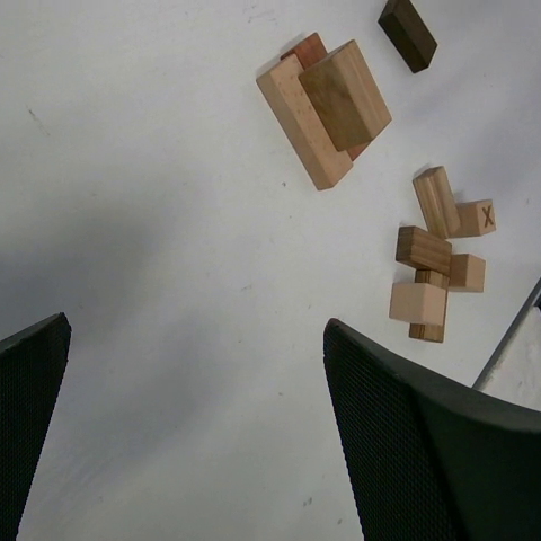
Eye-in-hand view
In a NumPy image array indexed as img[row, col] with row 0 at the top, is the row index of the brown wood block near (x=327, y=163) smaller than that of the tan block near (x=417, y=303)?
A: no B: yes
B
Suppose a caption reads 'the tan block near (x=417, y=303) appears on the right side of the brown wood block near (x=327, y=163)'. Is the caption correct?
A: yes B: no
A
